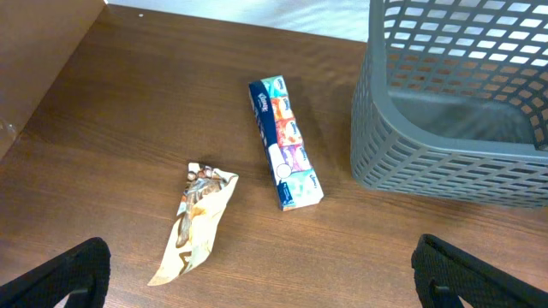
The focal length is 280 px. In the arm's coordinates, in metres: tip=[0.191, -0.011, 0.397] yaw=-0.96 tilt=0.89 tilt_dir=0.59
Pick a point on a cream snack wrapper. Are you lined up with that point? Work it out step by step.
Cream snack wrapper: pixel (210, 182)
Where the gripper would land if lowered vertically: (268, 277)
Offset right in the picture ~ -0.102 m
Offset up in the picture ~ 0.149 m
Picture right, in the arm's axes = (cos(yaw), sin(yaw)) = (cos(-0.96), sin(-0.96)) = (0.574, -0.819)
Picture up, in the arm's axes = (-sin(yaw), cos(yaw)) = (0.819, 0.574)
Move = offset right * picture right + offset up * picture up = -0.102 * (0.574, -0.819) + 0.149 * (0.819, 0.574) = (0.063, 0.169) m
Target = tip + move = (0.191, -0.011) + (0.063, 0.169) = (0.254, 0.158) m
Distance to move = sqrt(0.063**2 + 0.169**2) = 0.180 m
Lined up (within 0.02 m)? 0.180 >= 0.02, so no
